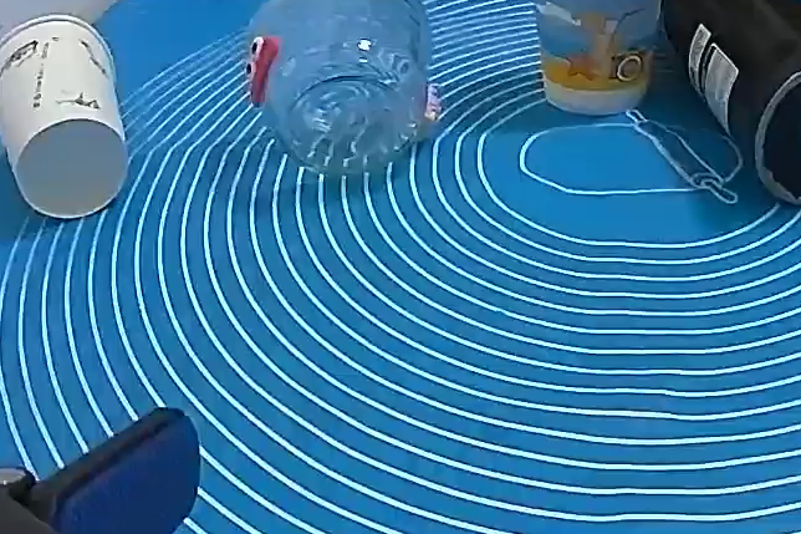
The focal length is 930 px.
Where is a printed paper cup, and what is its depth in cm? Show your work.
Location: (597, 5)
Edge pixels: (536, 10), (661, 10)
Size in the image = 661 - 536 = 125 px
True size ≈ 5.6 cm
Distance from the camera = focal length × true size / size in the image = 930 × 5.6 / 125 = 41.7 cm
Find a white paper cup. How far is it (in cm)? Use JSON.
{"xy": [56, 115], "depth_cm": 34.8}
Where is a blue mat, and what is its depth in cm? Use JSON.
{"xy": [508, 357], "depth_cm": 30.2}
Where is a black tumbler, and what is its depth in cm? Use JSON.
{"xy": [781, 65], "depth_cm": 34.3}
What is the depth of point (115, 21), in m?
0.57
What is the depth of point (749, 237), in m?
0.35
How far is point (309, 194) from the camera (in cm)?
38.6
